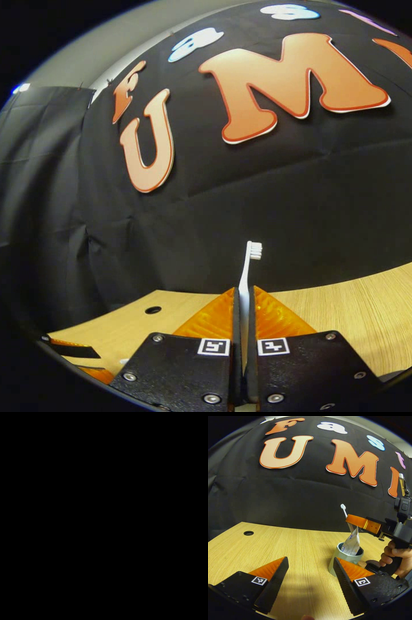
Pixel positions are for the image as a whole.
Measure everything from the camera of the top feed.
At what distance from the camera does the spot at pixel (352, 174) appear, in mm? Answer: 224 mm.
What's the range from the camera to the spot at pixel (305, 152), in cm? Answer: 26.7 cm.
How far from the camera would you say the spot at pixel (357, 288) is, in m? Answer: 0.222 m.
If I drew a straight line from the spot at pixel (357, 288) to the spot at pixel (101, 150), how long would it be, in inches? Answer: 39.9 in.
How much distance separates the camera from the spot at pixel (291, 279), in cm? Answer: 32.2 cm.
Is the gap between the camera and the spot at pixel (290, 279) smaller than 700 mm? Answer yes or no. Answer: Yes.
